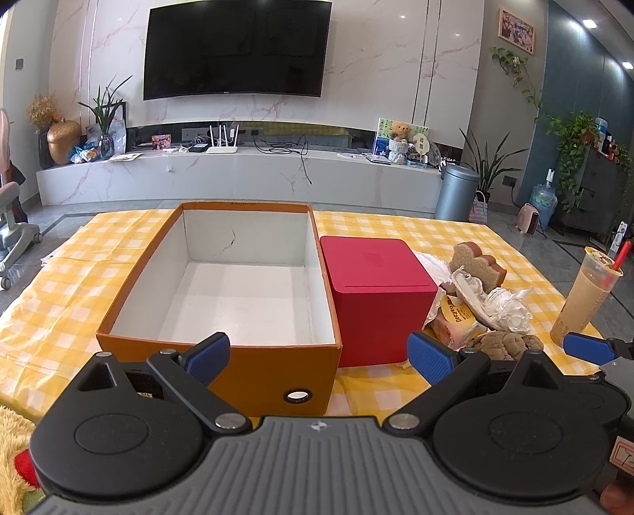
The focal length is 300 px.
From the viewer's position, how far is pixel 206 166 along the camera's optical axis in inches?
63.45

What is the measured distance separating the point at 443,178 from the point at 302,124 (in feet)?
3.185

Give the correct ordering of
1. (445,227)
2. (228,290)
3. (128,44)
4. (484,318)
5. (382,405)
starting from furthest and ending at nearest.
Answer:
(128,44), (445,227), (228,290), (484,318), (382,405)

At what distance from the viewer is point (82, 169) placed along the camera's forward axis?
57.82 inches

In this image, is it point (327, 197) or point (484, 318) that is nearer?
point (484, 318)

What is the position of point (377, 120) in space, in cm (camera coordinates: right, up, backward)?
(39.5, 96.2, -178.5)

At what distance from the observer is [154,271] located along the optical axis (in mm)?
314

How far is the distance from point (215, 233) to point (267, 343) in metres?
0.199

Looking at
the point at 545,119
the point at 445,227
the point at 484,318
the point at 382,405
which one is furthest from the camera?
the point at 545,119

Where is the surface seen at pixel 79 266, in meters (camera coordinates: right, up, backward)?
(-0.444, -0.002, -0.422)

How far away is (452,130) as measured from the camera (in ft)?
6.036

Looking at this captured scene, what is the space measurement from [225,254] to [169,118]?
1725mm

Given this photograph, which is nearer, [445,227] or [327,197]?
[445,227]

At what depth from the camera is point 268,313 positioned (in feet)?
1.283

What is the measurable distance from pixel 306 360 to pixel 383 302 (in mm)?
104

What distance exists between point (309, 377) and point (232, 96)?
1878mm

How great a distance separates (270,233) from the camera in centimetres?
45.1

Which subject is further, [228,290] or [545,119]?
[545,119]

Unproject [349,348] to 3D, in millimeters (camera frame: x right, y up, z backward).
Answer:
(34, -91, -312)

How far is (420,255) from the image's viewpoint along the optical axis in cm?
44.6

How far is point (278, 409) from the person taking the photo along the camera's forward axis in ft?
0.824

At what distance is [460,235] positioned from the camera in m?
0.697

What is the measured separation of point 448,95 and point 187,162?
1.794 m
